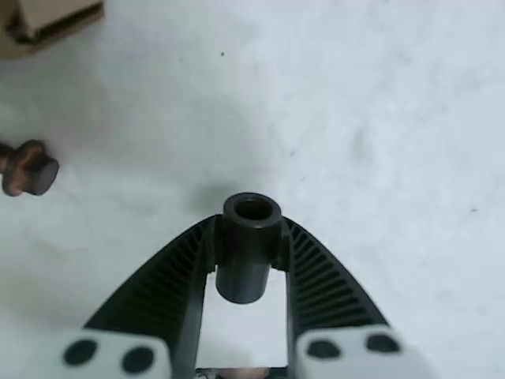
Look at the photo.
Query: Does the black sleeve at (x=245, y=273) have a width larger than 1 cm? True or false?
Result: True
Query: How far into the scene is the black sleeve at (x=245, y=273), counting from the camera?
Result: Approximately 12.1 cm.
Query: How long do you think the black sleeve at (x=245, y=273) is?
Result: I'd say 4.1 cm.
